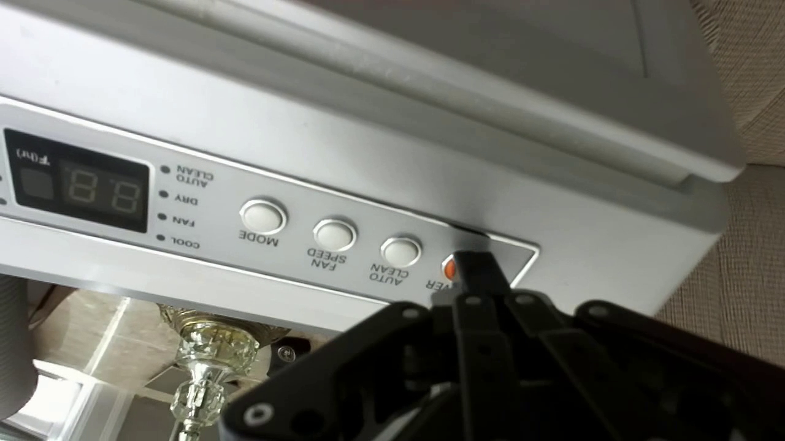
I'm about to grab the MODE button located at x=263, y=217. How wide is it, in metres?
approximately 0.016 m

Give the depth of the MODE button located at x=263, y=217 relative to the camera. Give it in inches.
approximately 6.1 in

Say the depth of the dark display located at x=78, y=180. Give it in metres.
approximately 0.144 m

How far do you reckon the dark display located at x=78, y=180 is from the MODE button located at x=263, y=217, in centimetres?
approximately 5.8 cm

